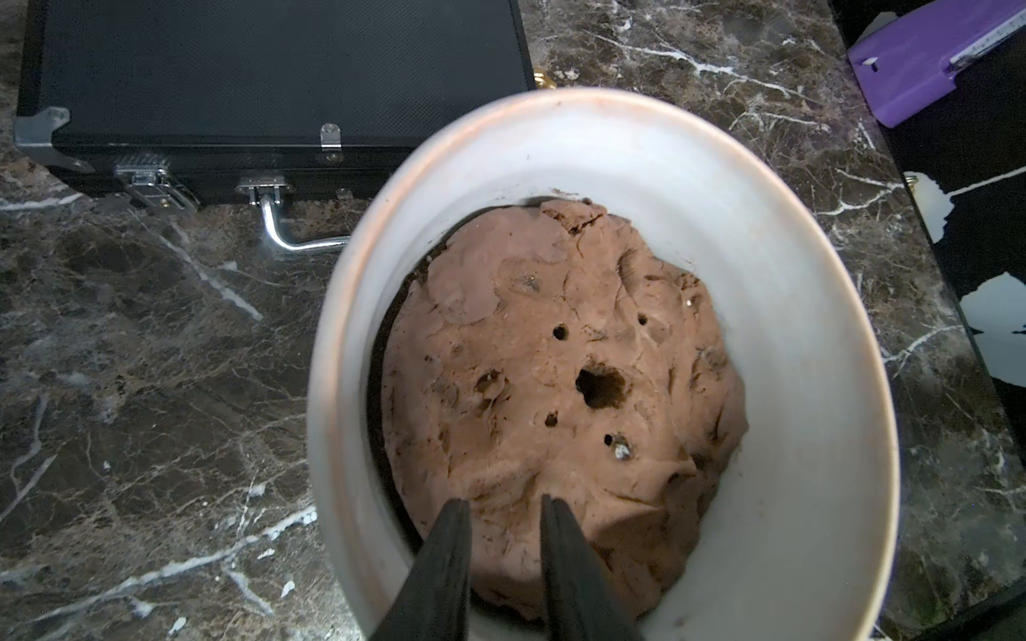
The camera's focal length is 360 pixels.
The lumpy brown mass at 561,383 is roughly 17.0cm across.
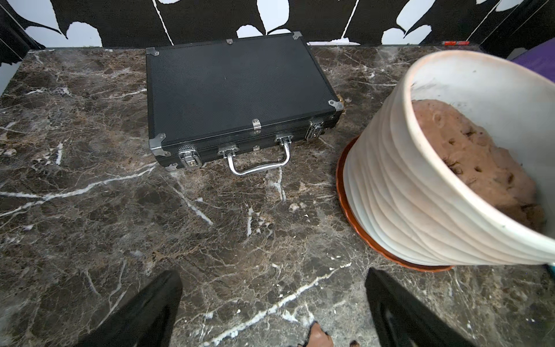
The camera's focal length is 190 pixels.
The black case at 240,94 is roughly 20.6cm across.
